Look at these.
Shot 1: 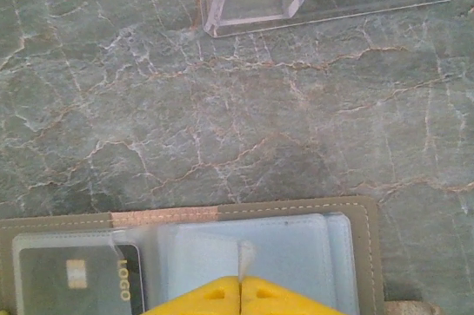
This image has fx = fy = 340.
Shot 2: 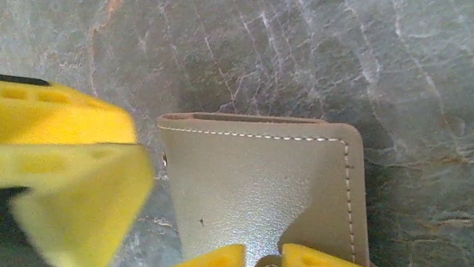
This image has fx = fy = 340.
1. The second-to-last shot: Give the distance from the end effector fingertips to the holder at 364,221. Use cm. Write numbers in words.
six centimetres
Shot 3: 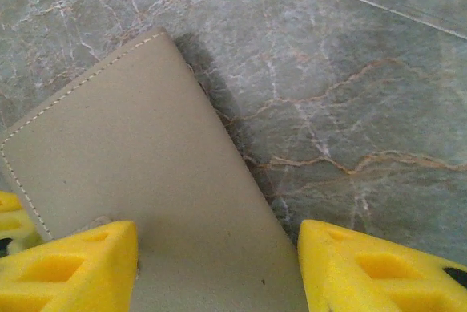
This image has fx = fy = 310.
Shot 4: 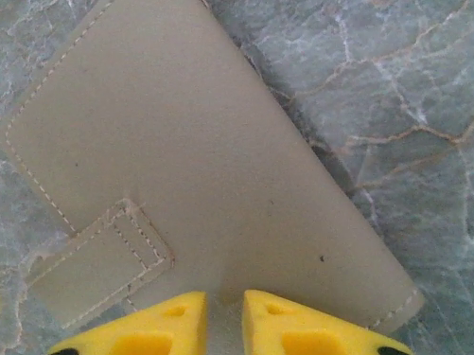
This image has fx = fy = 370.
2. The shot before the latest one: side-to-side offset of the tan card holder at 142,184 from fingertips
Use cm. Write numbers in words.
left: two centimetres
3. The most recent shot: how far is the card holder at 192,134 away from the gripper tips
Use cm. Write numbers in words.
four centimetres
